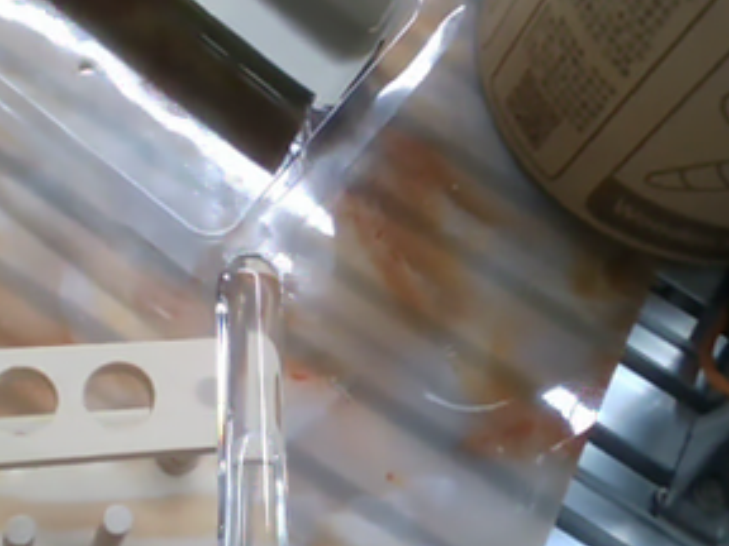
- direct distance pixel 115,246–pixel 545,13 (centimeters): 19.4
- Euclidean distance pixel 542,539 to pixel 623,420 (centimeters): 6.7
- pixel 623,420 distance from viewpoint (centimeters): 48.7
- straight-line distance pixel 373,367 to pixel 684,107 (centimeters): 15.2
